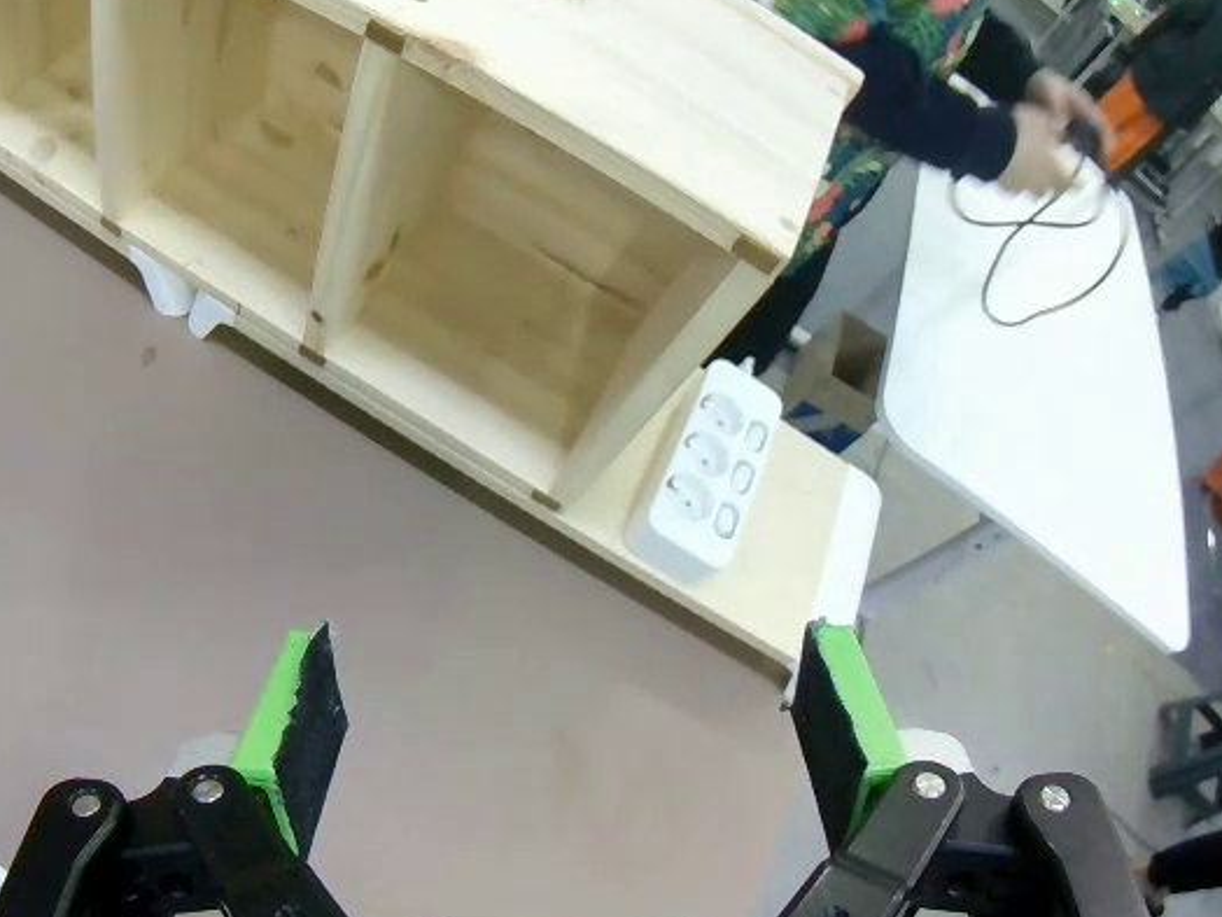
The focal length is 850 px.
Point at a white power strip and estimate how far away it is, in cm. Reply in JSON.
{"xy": [686, 521], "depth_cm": 57.3}
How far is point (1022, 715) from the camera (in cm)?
191.3
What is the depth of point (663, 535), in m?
0.56
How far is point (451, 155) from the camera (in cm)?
59.1
